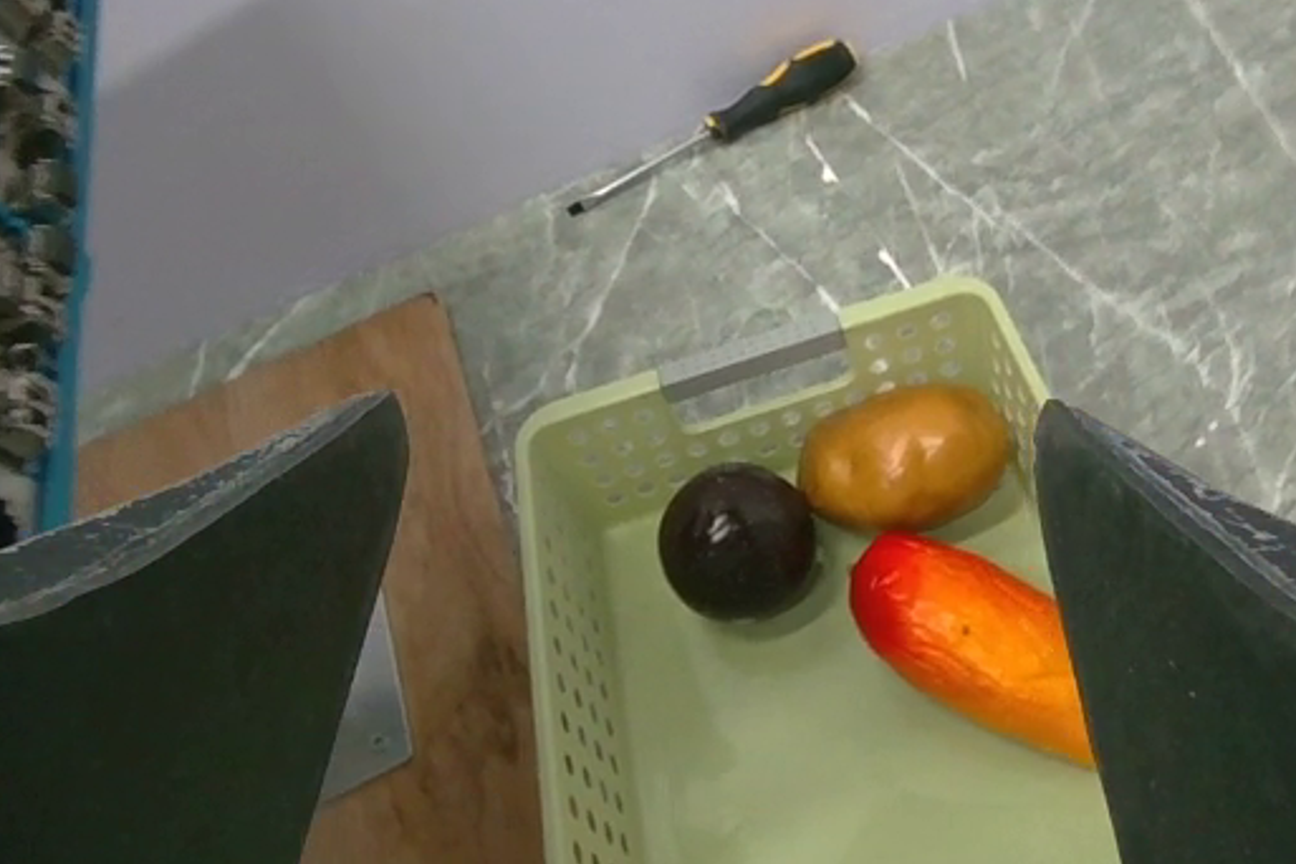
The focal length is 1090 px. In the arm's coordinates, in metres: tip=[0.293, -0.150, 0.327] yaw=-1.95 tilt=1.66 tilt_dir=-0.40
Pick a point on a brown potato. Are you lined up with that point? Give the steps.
Brown potato: at (910, 453)
Where the gripper would land, going straight down: below the picture
Gap right in the picture ≈ 0.012 m
Gap up in the picture ≈ 0.170 m
Picture right, in the arm's axes = (cos(yaw), sin(yaw)) = (cos(-1.95), sin(-1.95)) = (-0.370, -0.929)
Picture up, in the arm's axes = (-sin(yaw), cos(yaw)) = (0.929, -0.370)
Move = gap right * picture right + gap up * picture up = 0.012 * (-0.370, -0.929) + 0.170 * (0.929, -0.370) = (0.153, -0.074) m
Goal = tip + move = (0.293, -0.150) + (0.153, -0.074) = (0.446, -0.224) m
Length of the move = sqrt(0.153^2 + (-0.074)^2) = 0.170 m
Lined up (within 0.02 m)? 0.170 >= 0.02, so no
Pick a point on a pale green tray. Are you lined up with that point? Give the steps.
Pale green tray: at (754, 769)
Where the gripper would land, going straight down: below the picture
Gap right in the picture ≈ -0.065 m
Gap up in the picture ≈ 0.073 m
Picture right, in the arm's axes = (cos(yaw), sin(yaw)) = (cos(-1.95), sin(-1.95)) = (-0.370, -0.929)
Picture up, in the arm's axes = (-sin(yaw), cos(yaw)) = (0.929, -0.370)
Move = gap right * picture right + gap up * picture up = -0.065 * (-0.370, -0.929) + 0.073 * (0.929, -0.370) = (0.092, 0.033) m
Goal = tip + move = (0.293, -0.150) + (0.092, 0.033) = (0.385, -0.117) m
Length of the move = sqrt(0.092^2 + 0.033^2) = 0.098 m
Lined up (within 0.02 m)? 0.098 >= 0.02, so no
